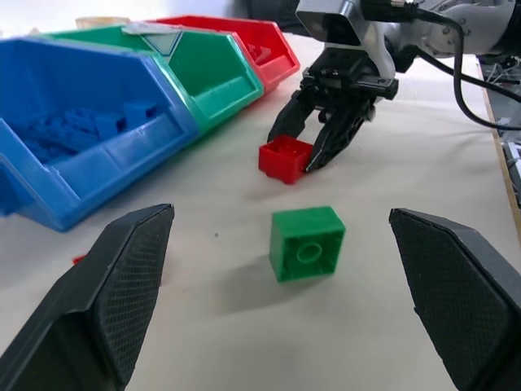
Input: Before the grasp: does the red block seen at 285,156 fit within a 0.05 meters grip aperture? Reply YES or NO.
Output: YES.
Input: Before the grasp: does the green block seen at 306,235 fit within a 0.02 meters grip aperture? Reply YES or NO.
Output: NO.
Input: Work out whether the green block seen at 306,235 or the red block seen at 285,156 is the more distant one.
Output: The red block.
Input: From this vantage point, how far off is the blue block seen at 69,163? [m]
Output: 0.171 meters.
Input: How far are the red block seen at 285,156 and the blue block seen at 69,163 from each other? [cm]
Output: 13.7 centimeters.
